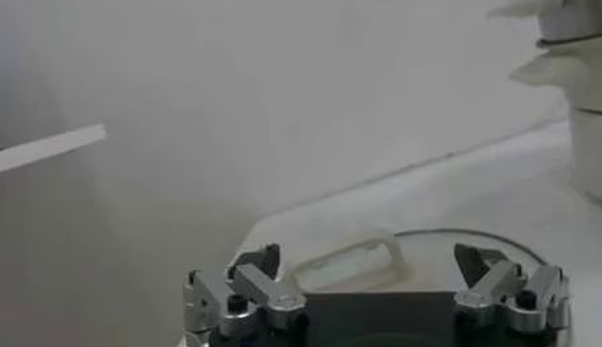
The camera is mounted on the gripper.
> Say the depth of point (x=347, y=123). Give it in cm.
67.5cm
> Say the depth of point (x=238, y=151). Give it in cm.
70.9cm
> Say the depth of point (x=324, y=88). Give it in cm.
66.7cm
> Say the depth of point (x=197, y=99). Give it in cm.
69.7cm
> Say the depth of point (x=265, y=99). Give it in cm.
68.3cm
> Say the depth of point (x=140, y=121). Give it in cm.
71.8cm
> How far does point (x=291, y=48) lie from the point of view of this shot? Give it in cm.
65.8cm
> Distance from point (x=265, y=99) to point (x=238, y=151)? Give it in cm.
9.4cm
